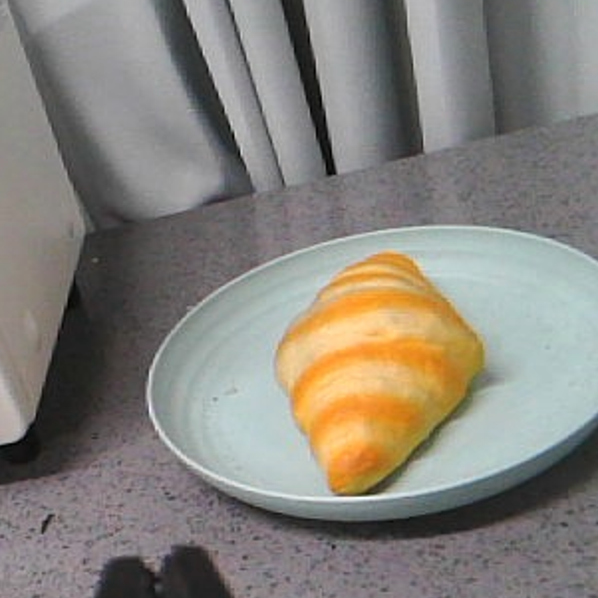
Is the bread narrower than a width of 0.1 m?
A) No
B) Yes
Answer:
B
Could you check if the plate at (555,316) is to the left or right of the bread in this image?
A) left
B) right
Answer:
B
